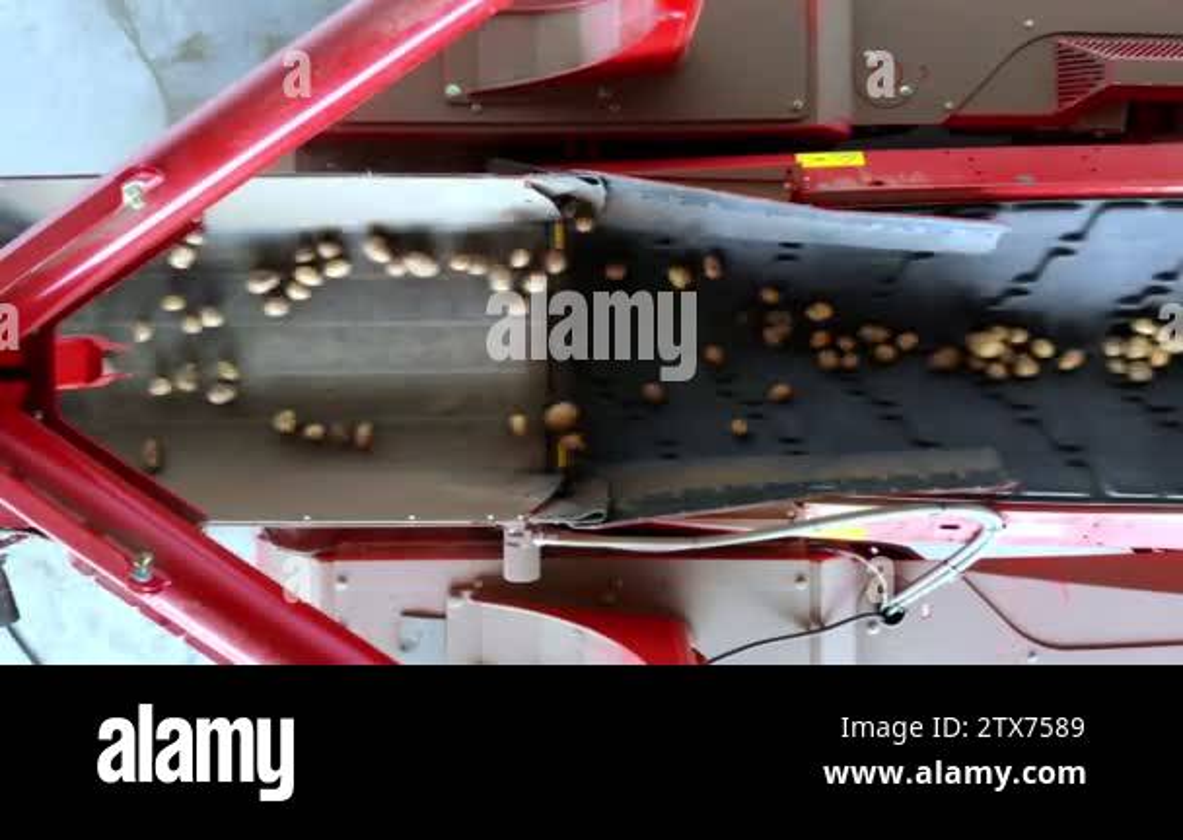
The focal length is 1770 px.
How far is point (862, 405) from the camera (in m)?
3.984
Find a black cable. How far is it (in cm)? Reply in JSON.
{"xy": [790, 636], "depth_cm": 428.2}
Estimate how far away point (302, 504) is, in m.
3.674
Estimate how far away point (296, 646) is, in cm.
313.5
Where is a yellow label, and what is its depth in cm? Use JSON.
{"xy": [831, 160], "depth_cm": 390.6}
